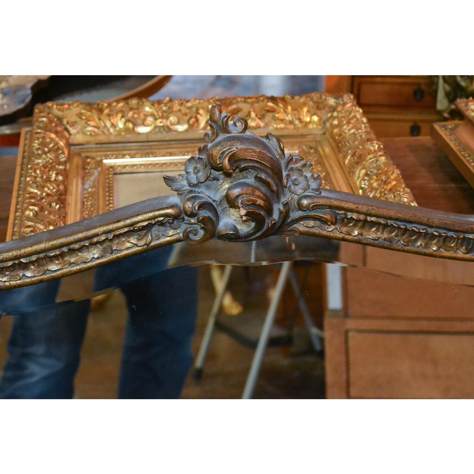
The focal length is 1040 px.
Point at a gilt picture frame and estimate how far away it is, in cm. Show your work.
Location: (163, 146)
Edge pixels: (18, 163), (374, 135)
Size in pixels = sqrt((374 - 18)**2 + (163 - 135)**2) = 357 px
Physical size ~ 62.0 cm
Depth = focal length * physical size / size in pixels = 1040 * 62.0 / 357 = 180.6 cm
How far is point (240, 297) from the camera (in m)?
1.368
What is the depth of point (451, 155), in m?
1.777
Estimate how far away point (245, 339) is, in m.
1.401
